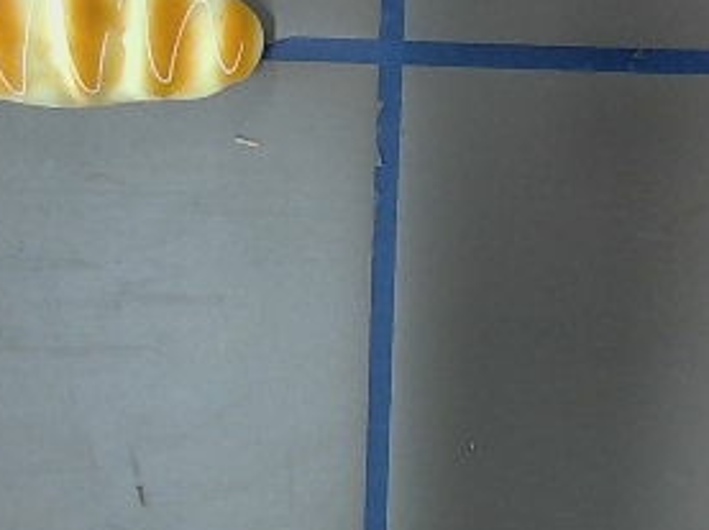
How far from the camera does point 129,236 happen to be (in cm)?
50.1

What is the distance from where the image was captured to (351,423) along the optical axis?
0.51m

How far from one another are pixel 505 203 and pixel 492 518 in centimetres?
13.9

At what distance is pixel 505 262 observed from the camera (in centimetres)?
49.7

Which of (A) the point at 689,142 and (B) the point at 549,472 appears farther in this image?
(B) the point at 549,472

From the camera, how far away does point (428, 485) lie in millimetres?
519

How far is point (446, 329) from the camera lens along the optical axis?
504mm

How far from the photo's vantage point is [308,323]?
1.661 feet

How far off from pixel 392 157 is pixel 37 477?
0.21 metres

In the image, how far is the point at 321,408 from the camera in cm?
51.4

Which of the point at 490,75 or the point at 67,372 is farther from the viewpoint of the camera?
the point at 67,372

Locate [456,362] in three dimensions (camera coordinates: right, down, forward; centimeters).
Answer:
(4.4, 4.1, 50.7)

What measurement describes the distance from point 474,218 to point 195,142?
0.387 feet

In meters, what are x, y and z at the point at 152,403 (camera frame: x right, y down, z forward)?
(-0.086, 0.059, 0.516)

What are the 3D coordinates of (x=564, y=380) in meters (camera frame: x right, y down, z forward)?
(0.090, 0.049, 0.507)

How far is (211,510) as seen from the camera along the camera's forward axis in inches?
20.67

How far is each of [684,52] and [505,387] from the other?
0.517ft

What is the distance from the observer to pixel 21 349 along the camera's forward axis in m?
0.51

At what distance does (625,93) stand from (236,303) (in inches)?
7.18

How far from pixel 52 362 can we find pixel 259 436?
9.2cm

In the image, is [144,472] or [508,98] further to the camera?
[144,472]
